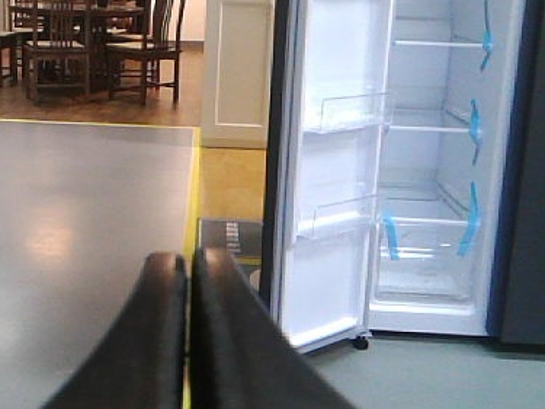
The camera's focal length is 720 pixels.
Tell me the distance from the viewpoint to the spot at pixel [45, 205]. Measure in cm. I'd estimate 315.8 cm.
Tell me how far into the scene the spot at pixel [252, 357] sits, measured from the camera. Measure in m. It's about 0.087 m away.
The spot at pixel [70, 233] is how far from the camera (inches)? Around 112.4 in.
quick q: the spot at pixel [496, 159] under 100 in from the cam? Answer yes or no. yes
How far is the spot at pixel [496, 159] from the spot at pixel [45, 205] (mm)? approx 1949 mm
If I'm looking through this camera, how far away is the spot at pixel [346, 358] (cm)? Somewhere near 208.3 cm.
